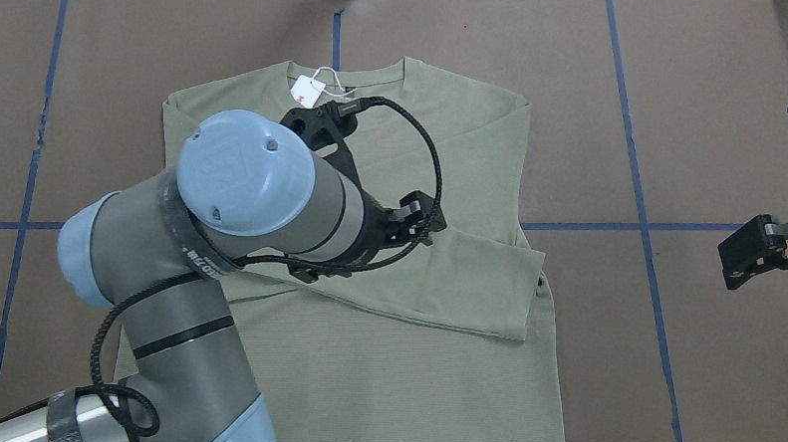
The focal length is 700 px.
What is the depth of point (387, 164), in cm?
92.7
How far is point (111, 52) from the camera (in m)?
0.99
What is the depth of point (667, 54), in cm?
99.6
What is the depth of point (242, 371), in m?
0.50
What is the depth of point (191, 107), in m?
0.95
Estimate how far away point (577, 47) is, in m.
1.01
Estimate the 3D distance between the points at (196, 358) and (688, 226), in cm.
70.4
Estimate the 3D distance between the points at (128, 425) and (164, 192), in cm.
15.8
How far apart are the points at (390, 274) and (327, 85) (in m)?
0.30
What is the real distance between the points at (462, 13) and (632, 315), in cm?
50.8
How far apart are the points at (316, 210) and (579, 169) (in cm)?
57.8
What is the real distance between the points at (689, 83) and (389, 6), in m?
0.44
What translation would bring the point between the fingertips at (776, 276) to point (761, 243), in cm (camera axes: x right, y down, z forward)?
-6.8, -2.1, -9.2
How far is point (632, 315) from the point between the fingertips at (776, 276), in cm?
22.7
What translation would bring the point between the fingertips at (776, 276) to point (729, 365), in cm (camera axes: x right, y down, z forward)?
6.4, 9.8, 19.7
